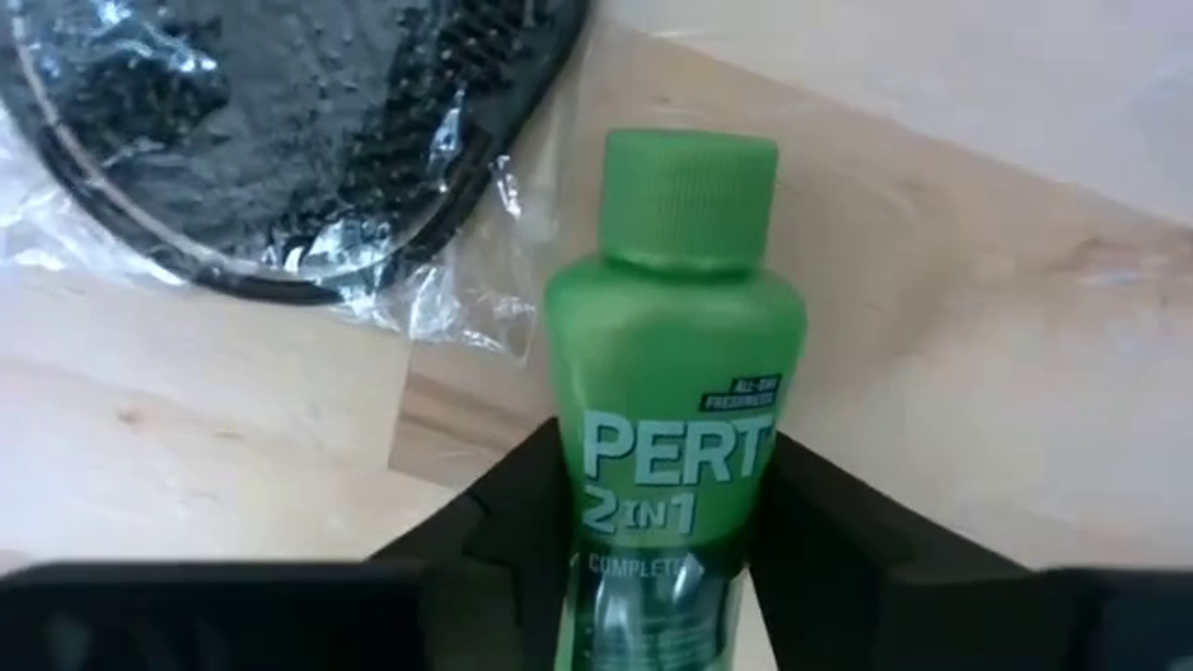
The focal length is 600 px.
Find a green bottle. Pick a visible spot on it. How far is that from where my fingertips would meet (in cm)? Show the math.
Where the fingertips would meet: at (653, 442), depth ~ 10.9 cm
Green bottle: at (675, 373), depth ~ 7.4 cm
Forward = object depth - fingertip depth = 7.4 - 10.9 = -3.5 cm
Right of the fingertips ~ -0.1 cm
Down from the fingertips ~ -1.4 cm
Total distance = sqrt(forward**2 + right**2 + down**2) = sqrt((-3.5)**2 + (-0.1)**2 + (-1.4)**2) = 3.8 cm
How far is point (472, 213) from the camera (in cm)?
9.4
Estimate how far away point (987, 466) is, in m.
0.106
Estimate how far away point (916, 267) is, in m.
0.093
